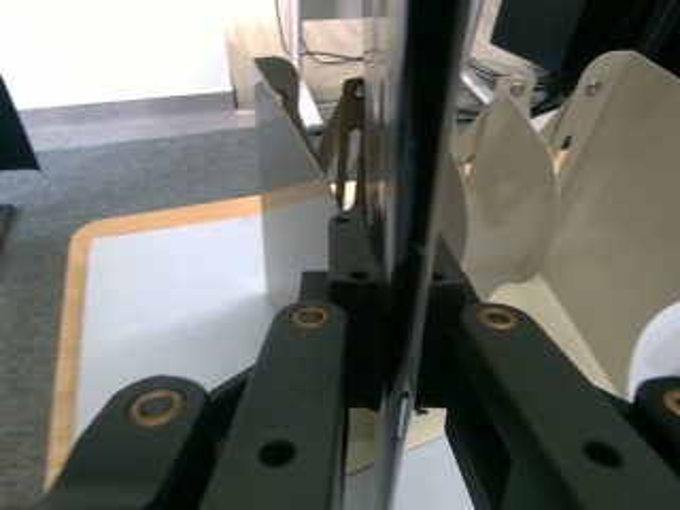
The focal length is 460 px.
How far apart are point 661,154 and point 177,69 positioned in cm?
161.2

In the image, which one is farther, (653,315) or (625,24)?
(625,24)

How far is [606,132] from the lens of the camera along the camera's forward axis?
28.0 cm

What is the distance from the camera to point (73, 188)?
1.384 m

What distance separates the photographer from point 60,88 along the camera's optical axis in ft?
4.908

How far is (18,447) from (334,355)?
3.500ft

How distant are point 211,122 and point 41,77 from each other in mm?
527

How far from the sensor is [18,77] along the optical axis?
4.723ft

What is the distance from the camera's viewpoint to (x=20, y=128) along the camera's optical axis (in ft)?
3.470

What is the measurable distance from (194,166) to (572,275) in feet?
4.444

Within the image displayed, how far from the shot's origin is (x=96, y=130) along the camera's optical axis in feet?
5.174

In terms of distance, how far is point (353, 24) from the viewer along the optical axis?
2392mm

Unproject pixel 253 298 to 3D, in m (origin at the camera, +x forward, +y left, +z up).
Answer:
(0.335, 0.062, -0.032)

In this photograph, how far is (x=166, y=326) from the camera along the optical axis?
316 mm

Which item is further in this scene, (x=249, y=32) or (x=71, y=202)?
(x=249, y=32)

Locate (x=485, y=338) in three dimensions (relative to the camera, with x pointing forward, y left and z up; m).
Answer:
(0.070, -0.022, -0.013)

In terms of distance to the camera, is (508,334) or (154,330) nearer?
(508,334)
